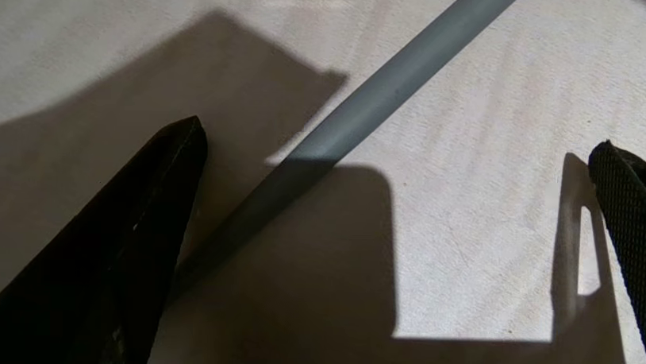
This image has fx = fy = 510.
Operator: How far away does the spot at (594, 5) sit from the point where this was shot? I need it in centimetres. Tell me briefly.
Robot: Estimated at 13.6 cm.
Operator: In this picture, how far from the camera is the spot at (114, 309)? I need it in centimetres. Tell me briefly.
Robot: 7.9 cm, roughly.
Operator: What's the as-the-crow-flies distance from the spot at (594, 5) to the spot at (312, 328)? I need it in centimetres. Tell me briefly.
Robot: Just about 11.5 cm.
